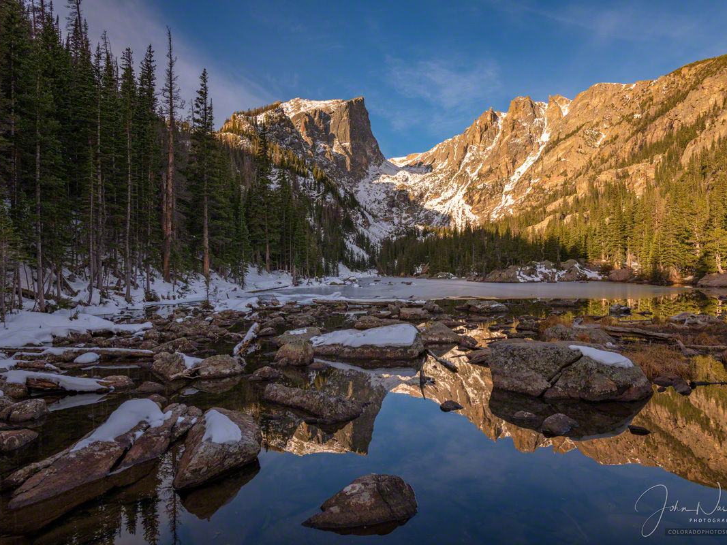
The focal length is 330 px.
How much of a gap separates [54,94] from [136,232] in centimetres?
1191

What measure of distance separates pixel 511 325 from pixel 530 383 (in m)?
10.6

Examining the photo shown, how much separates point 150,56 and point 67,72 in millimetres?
8204

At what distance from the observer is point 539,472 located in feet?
16.6

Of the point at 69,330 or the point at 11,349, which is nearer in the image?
the point at 11,349

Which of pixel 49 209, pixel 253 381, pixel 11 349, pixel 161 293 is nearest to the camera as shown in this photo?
pixel 253 381

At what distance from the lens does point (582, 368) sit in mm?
8179

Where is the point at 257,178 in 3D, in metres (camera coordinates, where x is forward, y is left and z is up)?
(71.19, 22.51, 20.28)

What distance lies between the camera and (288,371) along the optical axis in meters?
11.1

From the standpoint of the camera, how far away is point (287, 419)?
732 centimetres

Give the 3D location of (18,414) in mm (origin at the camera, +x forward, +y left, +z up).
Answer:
(7161, 7229, -2988)

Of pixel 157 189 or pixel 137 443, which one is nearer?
pixel 137 443

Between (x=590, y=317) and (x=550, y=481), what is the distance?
56.9 feet

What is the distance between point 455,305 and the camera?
30.3 meters

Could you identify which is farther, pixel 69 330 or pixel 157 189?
pixel 157 189

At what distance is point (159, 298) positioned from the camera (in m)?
28.8

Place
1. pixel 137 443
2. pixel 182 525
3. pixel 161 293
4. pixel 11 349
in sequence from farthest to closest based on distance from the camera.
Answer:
pixel 161 293 → pixel 11 349 → pixel 137 443 → pixel 182 525

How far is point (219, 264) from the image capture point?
1633 inches

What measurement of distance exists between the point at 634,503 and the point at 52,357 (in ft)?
53.2

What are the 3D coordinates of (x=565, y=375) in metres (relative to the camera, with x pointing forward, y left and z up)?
(8.30, -5.30, -2.71)

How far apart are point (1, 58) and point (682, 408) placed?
28753 millimetres

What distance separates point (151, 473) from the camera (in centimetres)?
512

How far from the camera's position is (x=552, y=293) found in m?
40.8
